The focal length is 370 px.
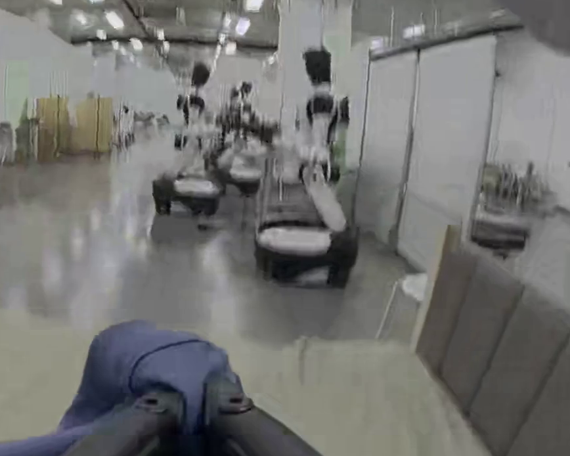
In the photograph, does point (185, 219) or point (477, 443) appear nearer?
point (477, 443)

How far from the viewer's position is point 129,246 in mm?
2870

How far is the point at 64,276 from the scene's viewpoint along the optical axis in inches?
85.57

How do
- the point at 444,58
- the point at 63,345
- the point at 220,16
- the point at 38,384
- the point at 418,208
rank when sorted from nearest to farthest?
the point at 38,384 → the point at 63,345 → the point at 444,58 → the point at 418,208 → the point at 220,16

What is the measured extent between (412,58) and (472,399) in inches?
121.47

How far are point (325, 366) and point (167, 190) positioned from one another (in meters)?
3.03

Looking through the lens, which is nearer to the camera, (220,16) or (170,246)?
(170,246)

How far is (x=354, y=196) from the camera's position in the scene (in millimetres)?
4267

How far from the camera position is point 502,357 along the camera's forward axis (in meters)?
0.73

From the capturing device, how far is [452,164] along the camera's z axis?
261.8 cm

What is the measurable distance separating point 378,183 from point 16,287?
10.835 ft

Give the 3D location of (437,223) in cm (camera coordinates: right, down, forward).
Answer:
(118.9, -3.6, 277.7)

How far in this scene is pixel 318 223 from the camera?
8.813ft

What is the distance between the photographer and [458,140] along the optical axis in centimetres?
253.4

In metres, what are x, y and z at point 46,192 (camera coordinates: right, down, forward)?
(-3.069, -0.467, 4.126)

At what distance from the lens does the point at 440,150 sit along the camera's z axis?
2.75 metres

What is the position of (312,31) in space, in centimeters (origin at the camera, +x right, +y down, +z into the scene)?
(56.1, -306.6, 539.5)

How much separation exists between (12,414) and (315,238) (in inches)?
83.01

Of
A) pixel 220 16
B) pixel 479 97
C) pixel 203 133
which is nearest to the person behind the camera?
pixel 479 97

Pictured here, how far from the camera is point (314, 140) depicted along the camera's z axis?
2324 mm

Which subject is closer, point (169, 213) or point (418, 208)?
point (418, 208)

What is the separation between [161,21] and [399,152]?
21.045 ft

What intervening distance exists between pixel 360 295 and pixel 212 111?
7.713ft
